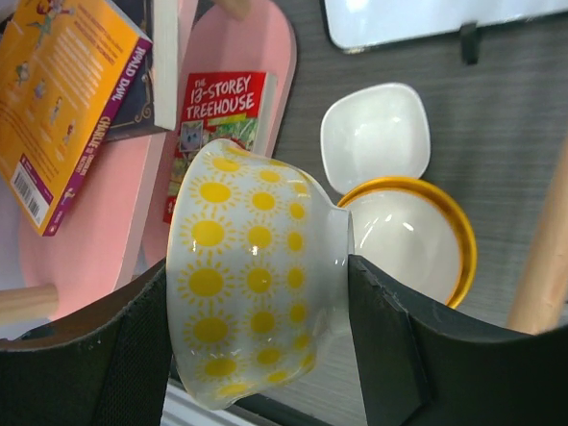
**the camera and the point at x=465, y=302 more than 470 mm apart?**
No

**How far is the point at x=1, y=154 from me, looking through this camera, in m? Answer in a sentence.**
The point at x=1, y=154 sits 0.352 m from the camera.

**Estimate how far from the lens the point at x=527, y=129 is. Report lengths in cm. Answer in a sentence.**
The estimated depth of the point at x=527, y=129 from the camera is 33.7 cm.

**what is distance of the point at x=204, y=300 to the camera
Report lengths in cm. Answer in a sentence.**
From the viewpoint of this photo, the point at x=204, y=300 is 10.9 cm away.

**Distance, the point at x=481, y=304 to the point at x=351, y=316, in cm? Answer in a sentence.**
The point at x=481, y=304 and the point at x=351, y=316 are 26.6 cm apart.

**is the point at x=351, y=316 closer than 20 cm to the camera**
Yes

